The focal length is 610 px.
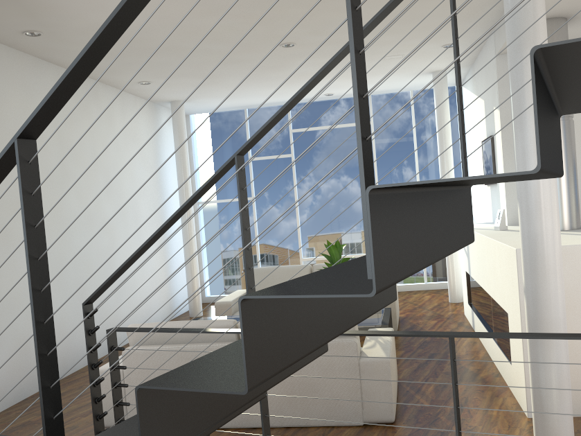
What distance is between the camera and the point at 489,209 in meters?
5.75

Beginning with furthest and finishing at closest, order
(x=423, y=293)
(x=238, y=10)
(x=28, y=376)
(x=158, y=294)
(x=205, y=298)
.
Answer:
(x=205, y=298) > (x=423, y=293) > (x=158, y=294) > (x=28, y=376) > (x=238, y=10)

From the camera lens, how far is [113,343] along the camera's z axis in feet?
8.20

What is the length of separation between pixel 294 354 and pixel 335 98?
6.54 m

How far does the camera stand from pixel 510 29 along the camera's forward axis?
7.67ft

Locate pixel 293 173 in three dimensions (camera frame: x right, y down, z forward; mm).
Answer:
(35, -551, 7648)

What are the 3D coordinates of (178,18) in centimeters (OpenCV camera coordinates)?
(-72, -128, 397)

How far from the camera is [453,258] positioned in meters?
6.35

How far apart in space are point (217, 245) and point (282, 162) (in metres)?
1.35

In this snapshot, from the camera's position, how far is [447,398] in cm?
342

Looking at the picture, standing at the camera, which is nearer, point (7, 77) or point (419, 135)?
point (7, 77)

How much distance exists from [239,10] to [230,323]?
1979mm

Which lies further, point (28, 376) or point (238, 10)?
point (28, 376)

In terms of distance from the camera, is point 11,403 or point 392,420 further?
point 11,403

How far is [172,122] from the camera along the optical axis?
6.84 meters

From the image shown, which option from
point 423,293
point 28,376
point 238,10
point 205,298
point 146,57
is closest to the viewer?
point 238,10

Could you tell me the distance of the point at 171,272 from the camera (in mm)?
6918

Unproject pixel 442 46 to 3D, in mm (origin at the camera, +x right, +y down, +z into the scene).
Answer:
(1306, -1465, 5267)

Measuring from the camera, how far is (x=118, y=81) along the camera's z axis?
222 inches

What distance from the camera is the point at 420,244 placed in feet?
3.95

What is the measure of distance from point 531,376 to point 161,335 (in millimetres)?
1908

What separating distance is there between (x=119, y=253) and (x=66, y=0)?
2707 millimetres

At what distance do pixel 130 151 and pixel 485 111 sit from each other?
11.2ft
